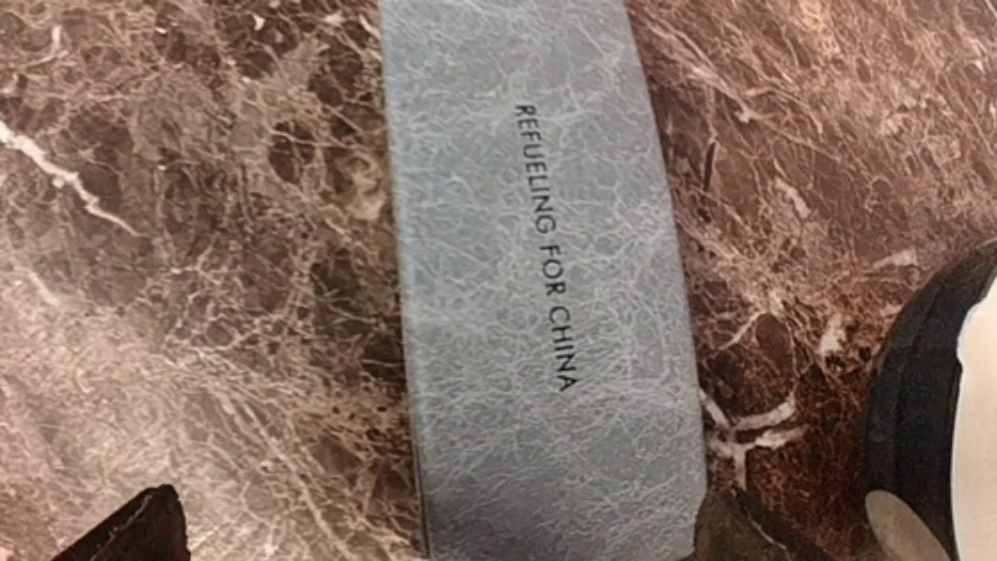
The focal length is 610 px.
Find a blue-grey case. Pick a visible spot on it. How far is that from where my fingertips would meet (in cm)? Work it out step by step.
Where the fingertips would meet: at (441, 532), depth ≈ 9.4 cm
Blue-grey case: at (536, 266), depth ≈ 13.4 cm
Forward = object depth - fingertip depth = 13.4 - 9.4 = 4.0 cm
Right of the fingertips ≈ 2.1 cm
Down from the fingertips ≈ -4.2 cm
Total distance = √(forward² + right² + down²) = √(4.0² + 2.1² + (-4.2)²) = 6.2 cm
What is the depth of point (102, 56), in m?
0.185
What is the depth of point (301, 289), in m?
0.167
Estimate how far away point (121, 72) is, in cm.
18.3
